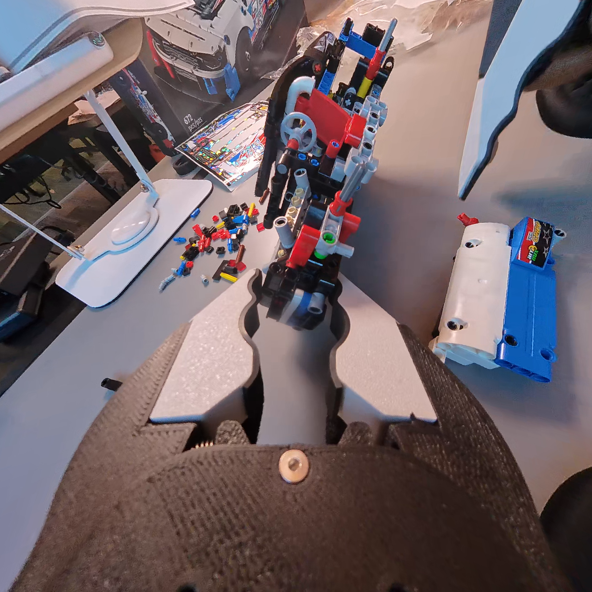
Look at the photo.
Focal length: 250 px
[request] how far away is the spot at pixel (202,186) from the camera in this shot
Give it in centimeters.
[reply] That's 36.2 centimeters.
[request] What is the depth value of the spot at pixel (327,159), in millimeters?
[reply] It's roughly 144 millimeters from the lens.
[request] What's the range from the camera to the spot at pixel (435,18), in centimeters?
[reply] Maybe 37.4 centimeters.
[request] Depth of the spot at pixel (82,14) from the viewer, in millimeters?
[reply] Estimated at 212 millimeters.
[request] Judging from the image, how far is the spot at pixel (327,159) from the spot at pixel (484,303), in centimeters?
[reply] That's roughly 11.9 centimeters.
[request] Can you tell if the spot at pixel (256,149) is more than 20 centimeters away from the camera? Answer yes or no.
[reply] Yes
